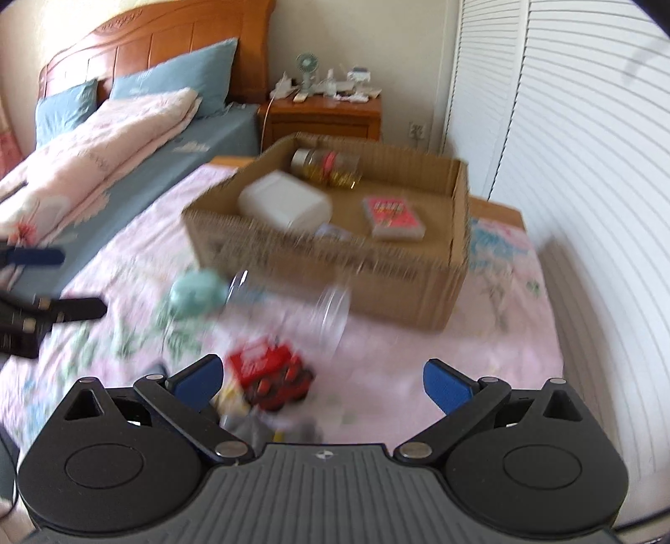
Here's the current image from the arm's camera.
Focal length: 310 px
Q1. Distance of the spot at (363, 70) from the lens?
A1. Around 105.1 cm.

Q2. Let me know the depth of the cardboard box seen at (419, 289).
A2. Around 22.9 cm.

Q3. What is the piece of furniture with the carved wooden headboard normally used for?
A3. Sleeping or resting

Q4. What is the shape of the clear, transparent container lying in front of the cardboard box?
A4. The clear container is roughly cylindrical.

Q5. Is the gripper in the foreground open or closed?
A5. The gripper is open.

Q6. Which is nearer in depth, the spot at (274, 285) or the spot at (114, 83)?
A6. The spot at (274, 285).

